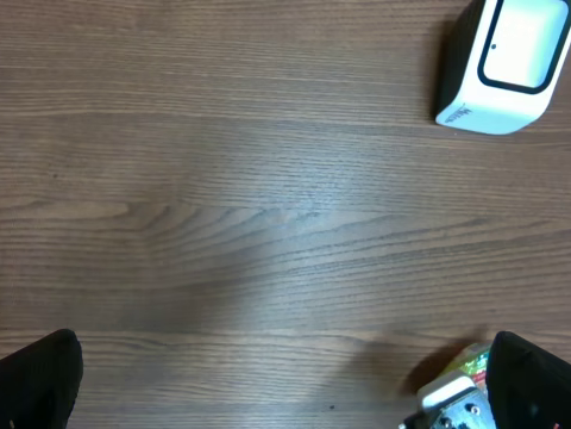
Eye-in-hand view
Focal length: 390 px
vertical error from the gripper's centerline to the white barcode scanner at (510,37), wrist view	up: 65 millimeters
the white barcode scanner at (510,37) offset from the gripper tips along pointing direction	303 millimeters
fingertip-to-white barcode scanner at (510,37) lateral offset	right: 205 millimeters
